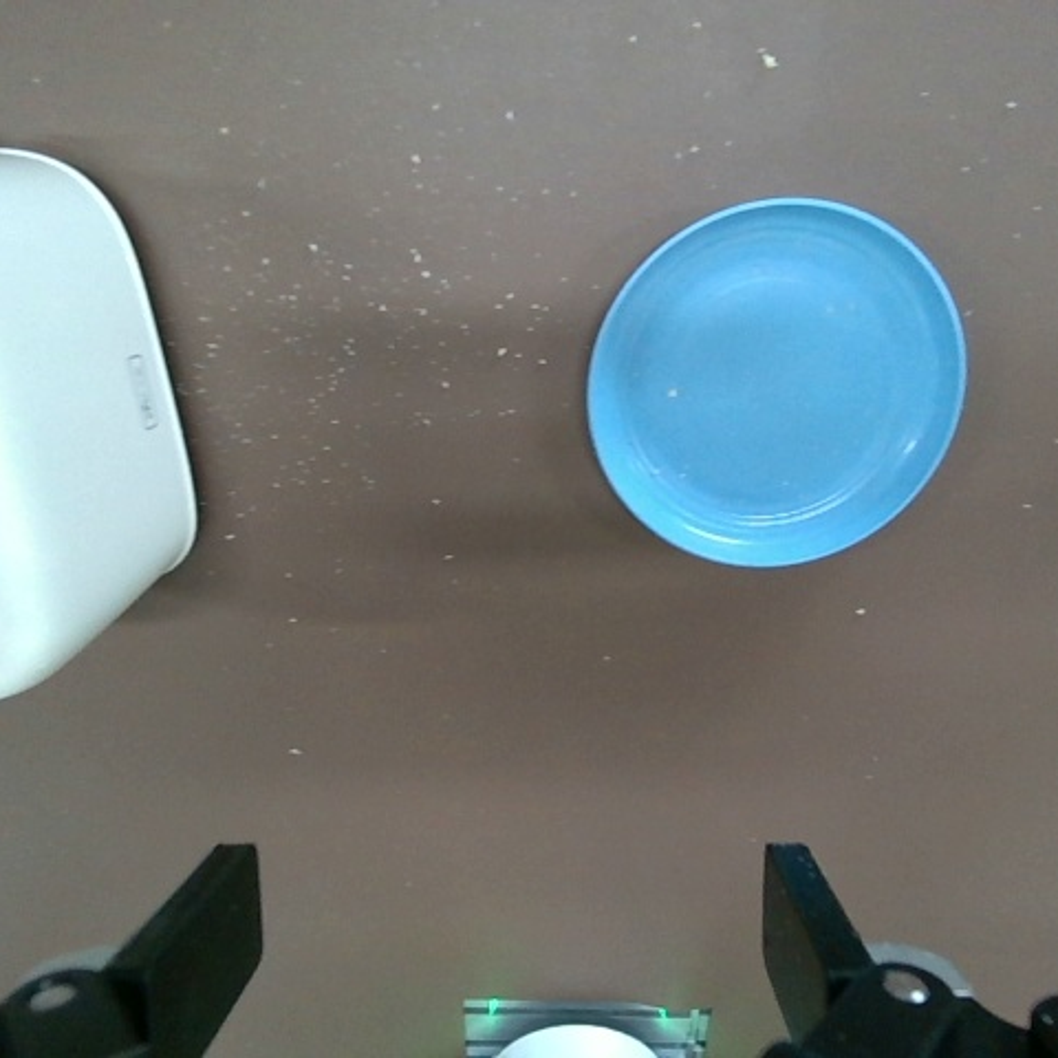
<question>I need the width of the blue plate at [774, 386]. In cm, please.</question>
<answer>About 19.9 cm.</answer>
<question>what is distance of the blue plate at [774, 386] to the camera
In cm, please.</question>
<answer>I'd estimate 46.9 cm.</answer>
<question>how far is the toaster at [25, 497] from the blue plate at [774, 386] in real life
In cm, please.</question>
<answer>Best guess: 36.1 cm.</answer>
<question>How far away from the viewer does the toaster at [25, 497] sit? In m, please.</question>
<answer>0.340 m from the camera.</answer>
